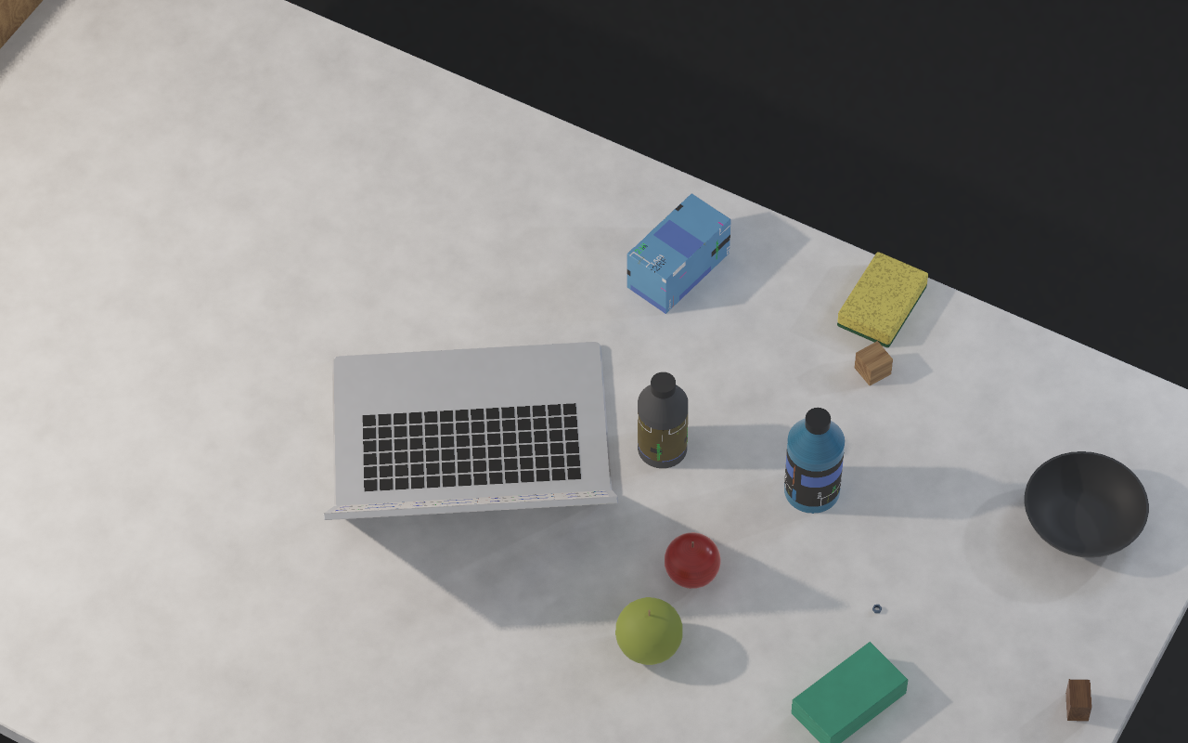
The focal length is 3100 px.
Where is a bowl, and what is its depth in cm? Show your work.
Location: (1086, 504)
Endpoints: (1025, 504), (1148, 504)
Apparent size = 1148 - 1025 = 123 px
Real size ~ 14.7 cm
Distance from the camera = focal length * real size / apparent size = 3100 * 14.7 / 123 = 370.5 cm
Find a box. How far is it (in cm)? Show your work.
Location: (678, 253)
Endpoints: (636, 292), (720, 212)
Apparent size = sqrt((720 - 636)**2 + (292 - 212)**2) = 116 px
Real size ~ 14.6 cm
Distance from the camera = focal length * real size / apparent size = 3100 * 14.6 / 116 = 390.2 cm
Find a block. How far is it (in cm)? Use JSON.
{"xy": [873, 363], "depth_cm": 382.0}
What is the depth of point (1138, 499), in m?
3.710
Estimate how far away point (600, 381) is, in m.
3.836
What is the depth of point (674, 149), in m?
4.870
